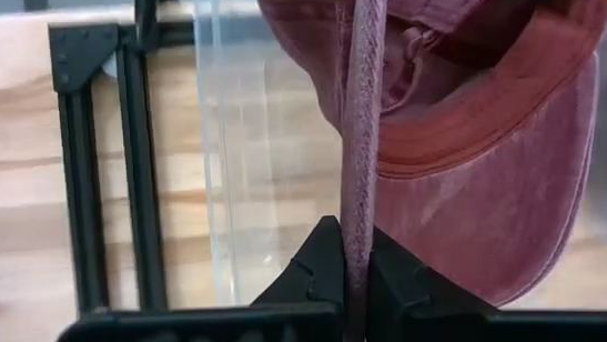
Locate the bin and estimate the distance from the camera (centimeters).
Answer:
[262,158], 35.8 centimeters

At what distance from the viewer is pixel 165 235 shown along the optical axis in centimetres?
34.5

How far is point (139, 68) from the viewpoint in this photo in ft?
1.107

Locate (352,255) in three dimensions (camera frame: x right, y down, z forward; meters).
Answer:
(0.011, 0.019, 0.082)

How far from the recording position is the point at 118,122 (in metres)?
0.341

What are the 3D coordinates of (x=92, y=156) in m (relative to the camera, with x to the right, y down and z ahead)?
(-0.192, -0.014, 0.334)

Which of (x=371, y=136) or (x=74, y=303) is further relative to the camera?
(x=74, y=303)

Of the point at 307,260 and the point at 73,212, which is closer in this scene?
the point at 307,260

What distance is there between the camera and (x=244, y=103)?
14.08 inches

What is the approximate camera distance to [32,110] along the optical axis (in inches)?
12.97

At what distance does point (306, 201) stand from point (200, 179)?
10.6 centimetres

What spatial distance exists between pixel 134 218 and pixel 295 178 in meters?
0.152

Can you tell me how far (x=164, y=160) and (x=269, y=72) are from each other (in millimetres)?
132

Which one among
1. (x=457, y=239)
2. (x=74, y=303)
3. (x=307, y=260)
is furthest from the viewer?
(x=74, y=303)

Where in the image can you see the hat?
(461, 114)

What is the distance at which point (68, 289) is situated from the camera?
0.322 m

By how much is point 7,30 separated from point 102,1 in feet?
0.280

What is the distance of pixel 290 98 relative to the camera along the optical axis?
35.8 cm

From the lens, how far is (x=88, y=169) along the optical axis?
32.8 centimetres
